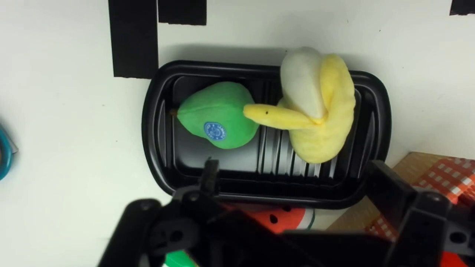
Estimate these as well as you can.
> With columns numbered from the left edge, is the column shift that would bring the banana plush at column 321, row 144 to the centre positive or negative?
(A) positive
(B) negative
(B) negative
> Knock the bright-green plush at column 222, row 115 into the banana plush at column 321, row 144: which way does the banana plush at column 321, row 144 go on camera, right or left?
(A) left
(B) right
(B) right
